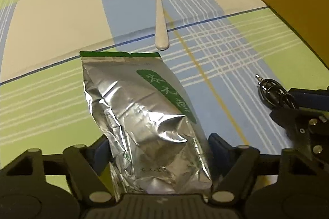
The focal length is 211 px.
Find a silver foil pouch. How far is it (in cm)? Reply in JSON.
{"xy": [143, 119], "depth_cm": 12.2}
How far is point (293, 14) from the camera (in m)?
0.23
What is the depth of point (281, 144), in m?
0.16
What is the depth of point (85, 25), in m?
0.24
